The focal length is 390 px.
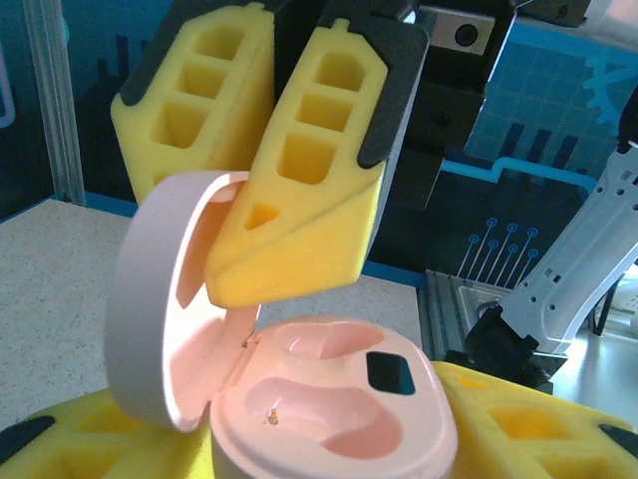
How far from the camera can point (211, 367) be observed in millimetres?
70

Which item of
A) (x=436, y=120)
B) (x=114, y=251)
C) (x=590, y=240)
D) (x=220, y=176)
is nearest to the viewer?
(x=220, y=176)

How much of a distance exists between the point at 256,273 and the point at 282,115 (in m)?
0.03

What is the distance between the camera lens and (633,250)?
1.080 ft

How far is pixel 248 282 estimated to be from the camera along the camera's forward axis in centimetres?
7.2

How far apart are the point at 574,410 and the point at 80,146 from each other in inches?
34.26

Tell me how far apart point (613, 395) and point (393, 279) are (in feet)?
1.20

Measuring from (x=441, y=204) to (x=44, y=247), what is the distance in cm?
65.4

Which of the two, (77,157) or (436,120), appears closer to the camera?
(436,120)

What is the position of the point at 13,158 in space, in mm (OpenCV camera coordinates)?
(-521, -138, 654)

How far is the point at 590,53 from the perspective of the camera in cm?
54.6

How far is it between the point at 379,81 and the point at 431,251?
679 millimetres

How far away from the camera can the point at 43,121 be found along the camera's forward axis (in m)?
0.69

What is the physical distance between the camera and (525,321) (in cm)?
37.5

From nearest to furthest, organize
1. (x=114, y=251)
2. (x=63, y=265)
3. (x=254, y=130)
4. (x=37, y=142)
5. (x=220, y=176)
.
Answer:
1. (x=220, y=176)
2. (x=254, y=130)
3. (x=63, y=265)
4. (x=114, y=251)
5. (x=37, y=142)

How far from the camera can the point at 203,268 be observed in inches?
2.78

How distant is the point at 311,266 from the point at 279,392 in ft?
0.08

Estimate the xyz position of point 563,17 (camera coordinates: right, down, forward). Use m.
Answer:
(0.119, -0.107, 0.186)

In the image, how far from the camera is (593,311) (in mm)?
656

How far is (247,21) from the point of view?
0.284 ft

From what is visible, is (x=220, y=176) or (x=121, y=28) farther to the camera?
(x=121, y=28)

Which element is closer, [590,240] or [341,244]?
[341,244]

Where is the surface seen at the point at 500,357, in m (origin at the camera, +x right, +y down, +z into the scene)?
(0.183, 0.119, 0.387)
